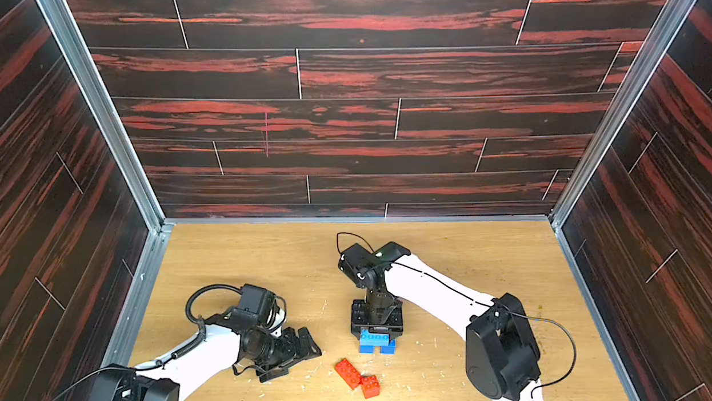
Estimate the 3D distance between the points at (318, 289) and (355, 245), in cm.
28.5
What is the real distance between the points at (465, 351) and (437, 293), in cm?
9.3
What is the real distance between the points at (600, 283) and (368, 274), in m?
0.717
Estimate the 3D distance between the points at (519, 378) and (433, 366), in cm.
36.0
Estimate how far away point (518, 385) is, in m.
0.605
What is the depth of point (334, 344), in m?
0.980
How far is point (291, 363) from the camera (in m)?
0.805
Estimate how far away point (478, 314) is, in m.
0.581
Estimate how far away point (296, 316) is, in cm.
103.2
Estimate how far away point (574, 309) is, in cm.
103.2
